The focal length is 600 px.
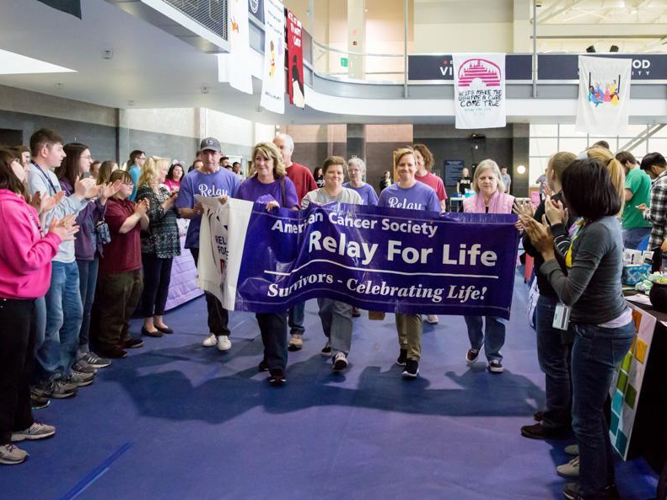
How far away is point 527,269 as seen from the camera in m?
8.25

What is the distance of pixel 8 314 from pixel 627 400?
3.11 m

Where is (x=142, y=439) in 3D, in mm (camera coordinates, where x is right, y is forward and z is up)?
(-1066, 3406, -1065)

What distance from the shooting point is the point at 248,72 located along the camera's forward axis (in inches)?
285

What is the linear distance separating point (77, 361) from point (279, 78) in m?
4.39

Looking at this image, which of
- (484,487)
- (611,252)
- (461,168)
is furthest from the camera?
(461,168)

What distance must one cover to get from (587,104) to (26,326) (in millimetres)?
12778

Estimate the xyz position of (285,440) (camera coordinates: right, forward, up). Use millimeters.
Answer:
(-266, 3354, -1065)

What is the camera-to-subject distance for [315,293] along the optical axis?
162 inches

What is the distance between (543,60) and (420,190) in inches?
430

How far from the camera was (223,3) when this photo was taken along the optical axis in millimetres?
6986

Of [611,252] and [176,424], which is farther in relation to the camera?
[176,424]

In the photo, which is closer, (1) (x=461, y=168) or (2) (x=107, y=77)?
(2) (x=107, y=77)

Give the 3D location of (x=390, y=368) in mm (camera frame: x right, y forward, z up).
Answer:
(450, 4636, -920)

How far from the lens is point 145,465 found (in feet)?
10.1

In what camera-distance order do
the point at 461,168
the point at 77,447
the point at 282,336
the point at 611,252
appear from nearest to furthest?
the point at 611,252, the point at 77,447, the point at 282,336, the point at 461,168

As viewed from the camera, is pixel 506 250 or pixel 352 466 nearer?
pixel 352 466

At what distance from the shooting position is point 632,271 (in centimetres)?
375

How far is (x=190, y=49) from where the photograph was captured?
24.8 ft

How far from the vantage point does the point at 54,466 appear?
3.09 meters

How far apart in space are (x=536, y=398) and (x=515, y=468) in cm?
107

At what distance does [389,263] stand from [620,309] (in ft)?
5.87

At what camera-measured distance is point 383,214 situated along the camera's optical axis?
399 cm
